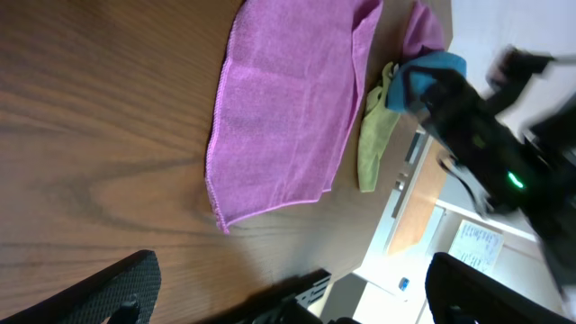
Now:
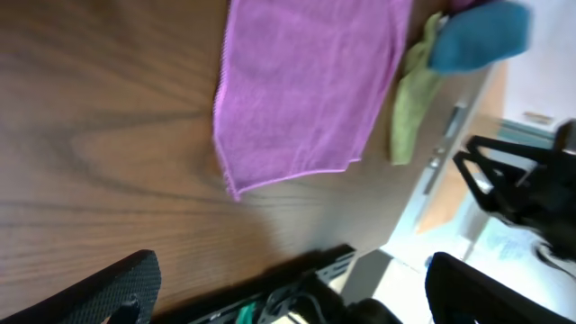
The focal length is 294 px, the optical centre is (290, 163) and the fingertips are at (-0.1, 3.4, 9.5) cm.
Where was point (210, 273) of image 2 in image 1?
[198, 302]
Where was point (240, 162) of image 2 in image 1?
[227, 199]
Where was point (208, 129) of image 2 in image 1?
[201, 172]
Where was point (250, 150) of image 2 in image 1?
[236, 188]
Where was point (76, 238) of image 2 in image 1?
[85, 274]
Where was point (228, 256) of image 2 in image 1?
[215, 286]
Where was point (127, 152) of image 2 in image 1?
[133, 195]
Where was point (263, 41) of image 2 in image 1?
[247, 97]
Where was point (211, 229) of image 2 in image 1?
[201, 260]
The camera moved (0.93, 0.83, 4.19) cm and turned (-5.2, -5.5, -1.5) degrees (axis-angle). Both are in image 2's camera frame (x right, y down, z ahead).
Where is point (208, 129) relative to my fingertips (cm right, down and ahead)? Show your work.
In image 1: (201, 172)
Lens distortion: small
Without the rotation = (201, 172) rotated by (5.2, 5.5, 1.5) degrees = (231, 143)
Parallax in x = 231 − 208 = 23 px
Pixels from centre = 231 − 290 = -59 px
Depth = (focal length × move right − pixels from centre × move ahead) ÷ parallax = (294 × 0.93 − (-59) × 4.19) ÷ 23 = (273.42 − (-247.21)) ÷ 23 = 520.63 ÷ 23 = 22.6 cm
Right of the camera = (x − centre x) × depth ÷ focal length = (208 − 290) × 22.6 ÷ 294 = -6.3 cm
Down from the camera = (y − centre y) × depth ÷ focal length = (129 − 163) × 22.6 ÷ 294 = -2.6 cm
From the fingertips = (right, down, depth) − fingertips = (-6.3, -2.6, 22.6) − (-0.1, 3.4, 9.5) = (-6.2, -6.0, 13.1) cm
Is that point where the fingertips would close? no
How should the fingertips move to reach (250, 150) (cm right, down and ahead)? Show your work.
In image 1: (236, 188)
Lens distortion: small, but there's too little parallax to triangulate reliably
Depth by eye ≈ 27.4 cm
Right of the camera = (x − centre x) × depth ÷ focal length = (250 − 290) × 27.4 ÷ 294 = -3.7 cm
Down from the camera = (y − centre y) × depth ÷ focal length = (150 − 163) × 27.4 ÷ 294 = -1.2 cm
From the fingertips = (right, down, depth) − fingertips = (-3.7, -1.2, 27.4) − (-0.1, 3.4, 9.5) = (-3.6, -4.6, 17.9) cm
Is that point where the fingertips would close? no
